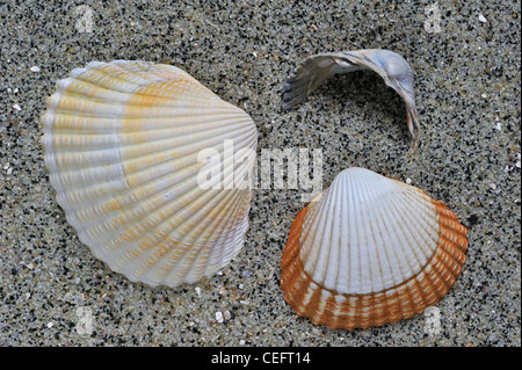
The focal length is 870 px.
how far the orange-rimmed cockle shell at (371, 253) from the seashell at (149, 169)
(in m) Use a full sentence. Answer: The seashell at (149, 169) lies at a distance from the orange-rimmed cockle shell at (371, 253) of about 0.039 meters.
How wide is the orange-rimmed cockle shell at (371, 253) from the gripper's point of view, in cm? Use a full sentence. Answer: The real-world width of the orange-rimmed cockle shell at (371, 253) is close to 3.1 centimeters.
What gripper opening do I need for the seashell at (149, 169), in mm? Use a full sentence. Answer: In reality, the seashell at (149, 169) is 40 millimeters wide.
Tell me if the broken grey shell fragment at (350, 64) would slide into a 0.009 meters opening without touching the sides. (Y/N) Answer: N
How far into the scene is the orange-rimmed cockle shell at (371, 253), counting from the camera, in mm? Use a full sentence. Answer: The orange-rimmed cockle shell at (371, 253) sits 142 millimeters from the camera.
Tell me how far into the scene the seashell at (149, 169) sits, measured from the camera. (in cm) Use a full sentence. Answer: The camera sees the seashell at (149, 169) at a depth of 14.0 centimeters.
